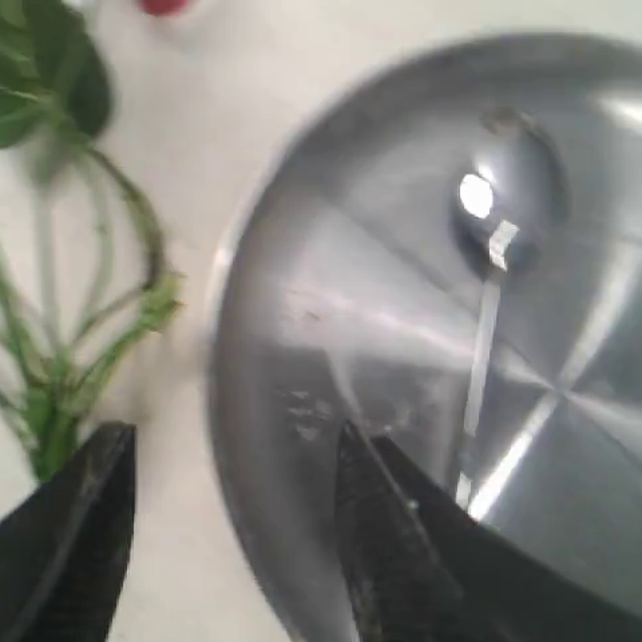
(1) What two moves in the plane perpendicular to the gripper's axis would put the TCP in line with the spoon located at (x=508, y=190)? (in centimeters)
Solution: Shift 10.0 cm to the right and 2.3 cm up.
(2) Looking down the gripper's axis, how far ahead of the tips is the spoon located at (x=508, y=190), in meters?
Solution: Looks like 0.139 m.
